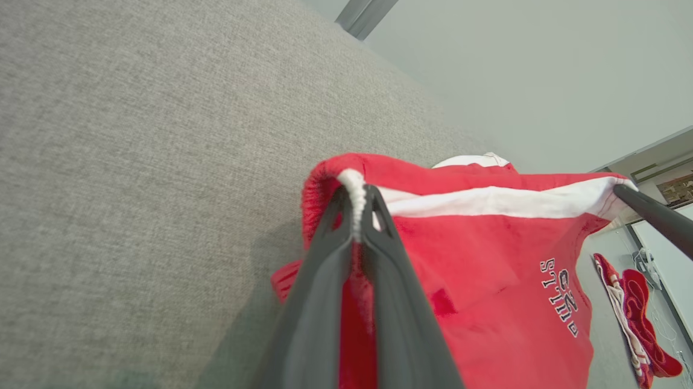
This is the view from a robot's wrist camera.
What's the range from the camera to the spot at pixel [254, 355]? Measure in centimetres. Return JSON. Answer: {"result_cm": 11.7}
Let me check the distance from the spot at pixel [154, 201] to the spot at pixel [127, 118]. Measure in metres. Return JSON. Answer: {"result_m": 0.040}
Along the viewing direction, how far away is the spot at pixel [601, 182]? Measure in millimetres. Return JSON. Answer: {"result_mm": 239}
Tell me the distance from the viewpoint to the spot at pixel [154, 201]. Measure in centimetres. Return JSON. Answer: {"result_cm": 11.7}
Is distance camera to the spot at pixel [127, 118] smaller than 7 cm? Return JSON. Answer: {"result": false}
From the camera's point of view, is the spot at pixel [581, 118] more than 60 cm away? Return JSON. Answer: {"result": true}
